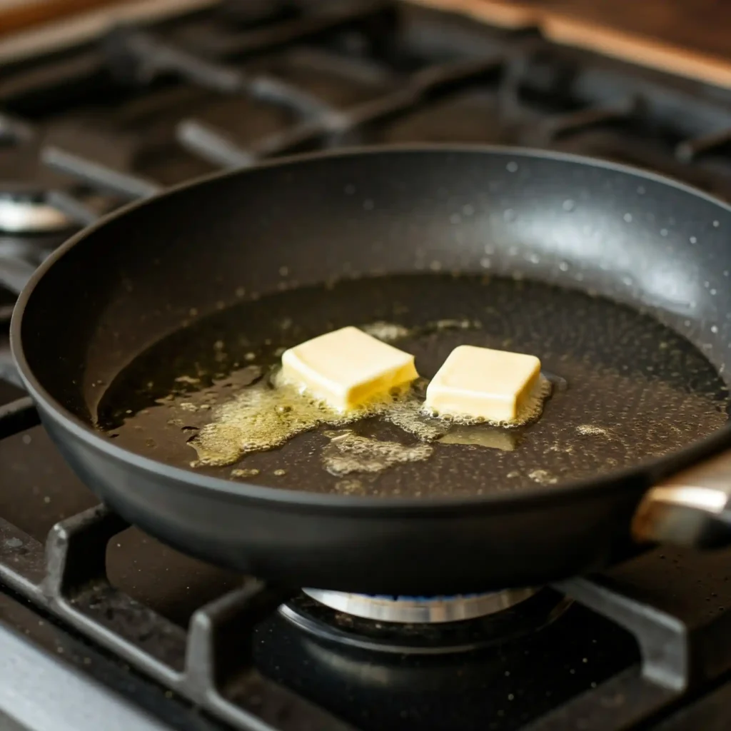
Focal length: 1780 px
Q: how far away is the stainless steel burner cap near (421,606) from the camera in this shot
a: 101 cm
b: 55 cm
A: b: 55 cm
Q: How much does the olive oil in pan measure along its longest side?
a: 13 cm
b: 23 cm
A: b: 23 cm
Q: What is the Euclidean distance between the burner cap near (426,631) and the butter pat near (347,368)?
a: 12 cm
b: 7 cm
A: a: 12 cm
Q: Along whichever side is longest, how long is the burner cap near (426,631)?
a: 4 cm
b: 9 cm
A: b: 9 cm
Q: Please tell me how long the stainless steel burner cap near (421,606) is.
a: 14 cm
b: 7 cm
c: 55 cm
d: 28 cm
A: b: 7 cm
Q: Pick the nearer of the burner cap near (426,631) and the olive oil in pan.
a: the burner cap
b: the olive oil in pan
A: a: the burner cap
Q: Roughly how long would you say the butter pat near (347,368) is?
a: 3 cm
b: 9 cm
c: 16 cm
d: 5 cm
A: d: 5 cm
Q: Guess how far the butter pat near (347,368) is from the lens.
a: 31 cm
b: 63 cm
A: b: 63 cm
